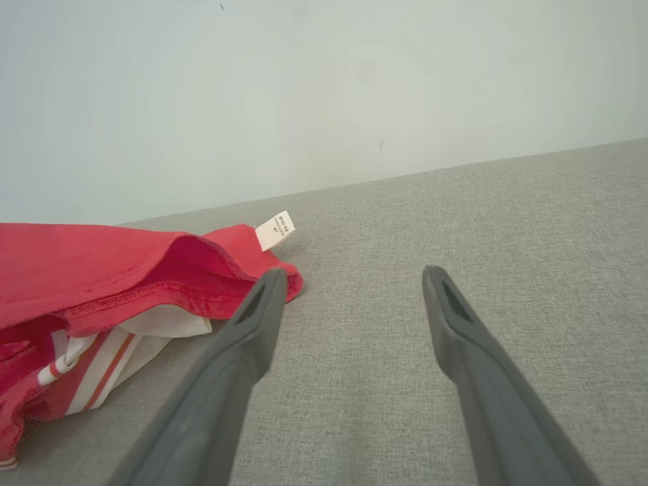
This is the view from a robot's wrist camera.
Now find how far the garment at pixel (60, 291) is from the point at (110, 425).
Answer: roughly 3.4 inches
I'd like the distance from the camera to the garment at pixel (60, 291).
Answer: roughly 8.8 inches
How far would I have to move to get from the point at (361, 259) to the point at (244, 133) in a straight line?
Answer: roughly 17.5 inches
i need the depth for the point at (196, 323)
Answer: roughly 9.2 inches
The point at (110, 425) and the point at (109, 28): which of them is farther from the lens?
Answer: the point at (109, 28)
Okay, how far behind the point at (464, 459) does the point at (437, 249) sit?
Answer: roughly 4.7 inches
Of the point at (244, 133) and the point at (361, 259), which has the smaller depth?
Answer: the point at (361, 259)
